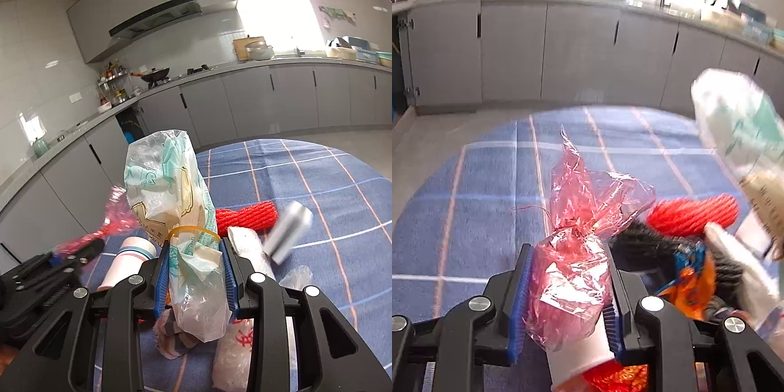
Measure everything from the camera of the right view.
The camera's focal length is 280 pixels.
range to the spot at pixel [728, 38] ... 1608 mm.
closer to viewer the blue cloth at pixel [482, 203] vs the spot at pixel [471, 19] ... The blue cloth at pixel [482, 203].
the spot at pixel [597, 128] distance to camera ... 397 mm.
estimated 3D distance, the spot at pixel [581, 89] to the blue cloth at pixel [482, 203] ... 1603 mm.
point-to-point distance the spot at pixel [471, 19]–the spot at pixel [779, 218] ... 1668 mm.
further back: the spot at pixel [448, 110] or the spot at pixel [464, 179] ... The spot at pixel [448, 110].
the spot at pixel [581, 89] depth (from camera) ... 1695 mm.
